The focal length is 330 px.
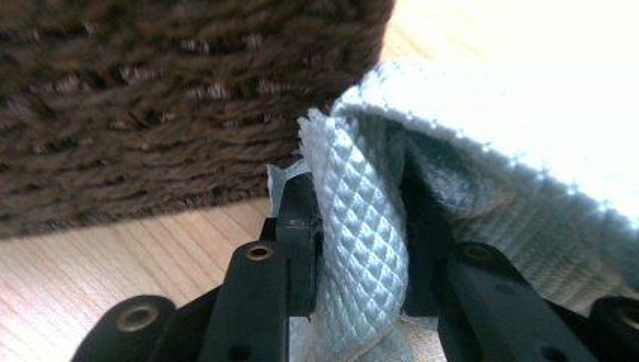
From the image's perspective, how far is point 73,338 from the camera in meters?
0.116

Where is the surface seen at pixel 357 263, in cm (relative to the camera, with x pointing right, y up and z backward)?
(0.8, -1.7, -6.9)

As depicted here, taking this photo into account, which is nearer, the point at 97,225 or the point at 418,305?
the point at 418,305

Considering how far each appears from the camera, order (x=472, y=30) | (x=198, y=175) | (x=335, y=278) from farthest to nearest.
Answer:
1. (x=472, y=30)
2. (x=198, y=175)
3. (x=335, y=278)

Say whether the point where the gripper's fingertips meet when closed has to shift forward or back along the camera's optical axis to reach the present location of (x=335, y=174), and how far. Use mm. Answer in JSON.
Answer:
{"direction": "back", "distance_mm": 43}

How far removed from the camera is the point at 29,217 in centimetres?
11.5

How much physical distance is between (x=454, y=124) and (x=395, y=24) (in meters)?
0.133

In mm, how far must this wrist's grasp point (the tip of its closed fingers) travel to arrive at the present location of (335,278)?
43

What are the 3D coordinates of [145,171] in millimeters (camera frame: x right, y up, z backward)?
(-56, 3, -105)

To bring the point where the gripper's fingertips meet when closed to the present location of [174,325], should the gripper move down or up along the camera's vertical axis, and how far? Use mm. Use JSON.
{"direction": "down", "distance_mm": 19}

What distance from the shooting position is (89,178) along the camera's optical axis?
0.335 feet

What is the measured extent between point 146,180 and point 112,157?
1.6cm

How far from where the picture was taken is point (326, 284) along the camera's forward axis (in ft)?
0.247

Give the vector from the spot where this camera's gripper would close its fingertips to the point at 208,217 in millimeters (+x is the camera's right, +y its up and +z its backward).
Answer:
(-53, -9, -20)

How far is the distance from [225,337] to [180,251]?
8.7 centimetres

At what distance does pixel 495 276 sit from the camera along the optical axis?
0.207 ft

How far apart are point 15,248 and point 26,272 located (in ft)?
0.037

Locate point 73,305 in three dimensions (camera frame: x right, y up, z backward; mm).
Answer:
(-91, -46, -120)

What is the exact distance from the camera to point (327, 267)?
0.246 feet

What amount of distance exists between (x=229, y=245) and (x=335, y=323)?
6.9 centimetres

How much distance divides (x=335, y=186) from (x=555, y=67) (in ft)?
0.522

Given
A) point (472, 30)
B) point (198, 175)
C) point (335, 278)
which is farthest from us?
point (472, 30)

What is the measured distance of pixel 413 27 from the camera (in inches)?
6.72

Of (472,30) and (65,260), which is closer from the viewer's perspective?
(65,260)

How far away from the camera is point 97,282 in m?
0.123

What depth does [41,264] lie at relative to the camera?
0.410 ft

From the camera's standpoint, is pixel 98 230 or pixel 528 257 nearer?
pixel 528 257
